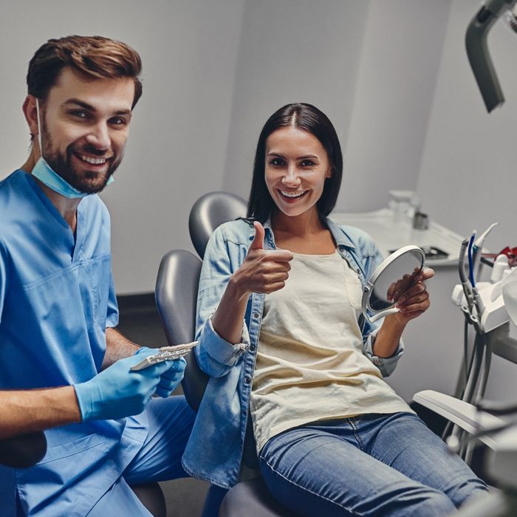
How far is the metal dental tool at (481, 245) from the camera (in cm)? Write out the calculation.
Edges: (496, 222), (475, 279)
Real size across the view ≈ 15.8 cm
Size in the image = √((496 − 475)² + (279 − 222)²) = 61 px
Focal length ≈ 730 px
Distance from the camera = focal length × real size / size in the image = 730 × 15.8 / 61 = 189.1 cm
